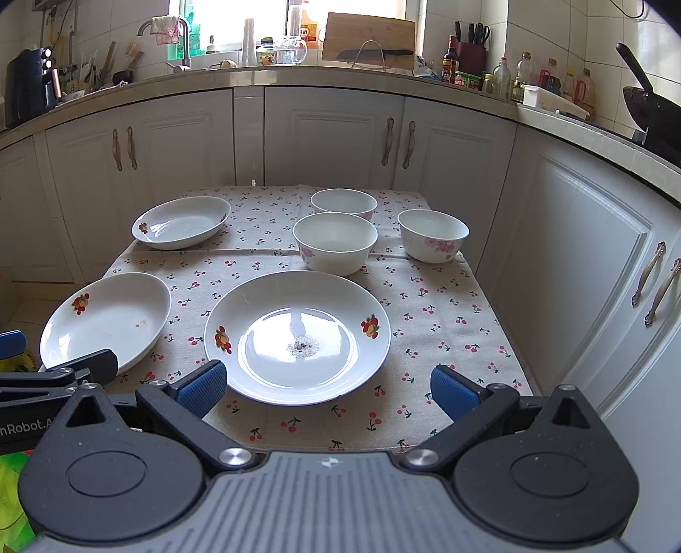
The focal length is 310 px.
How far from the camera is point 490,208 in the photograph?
3.111 ft

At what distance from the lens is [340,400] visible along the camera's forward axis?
10.75 inches

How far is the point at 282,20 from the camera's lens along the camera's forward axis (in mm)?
916

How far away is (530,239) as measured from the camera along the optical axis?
0.78 m

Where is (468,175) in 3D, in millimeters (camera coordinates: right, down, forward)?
(434, -362, 881)

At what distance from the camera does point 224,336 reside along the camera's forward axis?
1.012 ft

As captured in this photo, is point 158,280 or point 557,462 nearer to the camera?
point 557,462

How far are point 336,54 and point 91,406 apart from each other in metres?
1.30

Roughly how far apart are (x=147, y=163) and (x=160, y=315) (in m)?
0.75

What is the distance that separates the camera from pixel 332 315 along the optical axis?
355 millimetres

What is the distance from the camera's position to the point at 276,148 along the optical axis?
82.8 centimetres

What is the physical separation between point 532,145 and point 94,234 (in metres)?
1.51

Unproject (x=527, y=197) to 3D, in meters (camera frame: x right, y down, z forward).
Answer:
(0.586, -0.279, 0.778)

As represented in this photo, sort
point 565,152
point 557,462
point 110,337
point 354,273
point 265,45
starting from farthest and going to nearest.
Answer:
point 265,45
point 565,152
point 354,273
point 110,337
point 557,462

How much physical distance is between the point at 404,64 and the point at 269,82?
0.63m

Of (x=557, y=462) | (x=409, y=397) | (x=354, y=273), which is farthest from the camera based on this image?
(x=354, y=273)

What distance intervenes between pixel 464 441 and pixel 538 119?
0.89 m

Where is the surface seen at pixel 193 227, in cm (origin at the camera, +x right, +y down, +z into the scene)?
(-24.4, -11.5, 52.6)

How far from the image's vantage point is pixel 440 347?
330mm

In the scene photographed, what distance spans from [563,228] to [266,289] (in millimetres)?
734

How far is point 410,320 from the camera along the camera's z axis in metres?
0.36

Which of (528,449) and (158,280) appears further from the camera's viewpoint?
(158,280)

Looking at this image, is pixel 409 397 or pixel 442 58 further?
pixel 442 58
